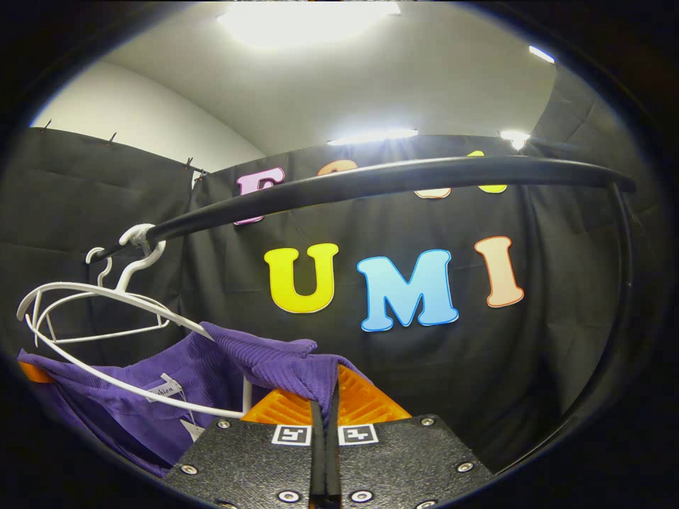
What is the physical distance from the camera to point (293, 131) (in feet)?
8.431

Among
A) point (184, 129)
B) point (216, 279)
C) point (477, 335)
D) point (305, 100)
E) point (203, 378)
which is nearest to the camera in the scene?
point (203, 378)

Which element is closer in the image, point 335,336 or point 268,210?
point 268,210

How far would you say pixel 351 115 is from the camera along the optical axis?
7.660 ft

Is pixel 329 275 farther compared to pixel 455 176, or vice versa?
pixel 329 275

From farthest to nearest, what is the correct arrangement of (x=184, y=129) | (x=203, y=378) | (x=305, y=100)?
(x=305, y=100) → (x=184, y=129) → (x=203, y=378)

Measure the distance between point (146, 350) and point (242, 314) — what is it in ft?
1.715

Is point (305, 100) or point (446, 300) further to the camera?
point (305, 100)

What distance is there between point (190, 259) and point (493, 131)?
384.4 centimetres

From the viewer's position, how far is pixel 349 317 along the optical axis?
805mm

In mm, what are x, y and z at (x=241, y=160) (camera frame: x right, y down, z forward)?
(-1123, -1256, 2270)

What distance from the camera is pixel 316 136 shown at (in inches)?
108.76

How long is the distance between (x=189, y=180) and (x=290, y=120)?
1.825m

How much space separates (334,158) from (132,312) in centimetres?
128.1

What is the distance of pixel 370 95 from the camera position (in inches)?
76.04

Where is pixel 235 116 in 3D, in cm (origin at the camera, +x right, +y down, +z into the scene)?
(-119.6, -187.4, 202.1)

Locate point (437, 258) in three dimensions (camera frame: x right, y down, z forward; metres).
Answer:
(0.371, 0.015, 0.802)

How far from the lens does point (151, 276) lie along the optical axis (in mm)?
801

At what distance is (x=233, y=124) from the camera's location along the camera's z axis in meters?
2.151

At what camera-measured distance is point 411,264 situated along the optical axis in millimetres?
821

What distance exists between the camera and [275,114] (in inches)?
84.44

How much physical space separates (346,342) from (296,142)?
3.081 m

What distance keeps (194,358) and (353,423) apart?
0.146 metres
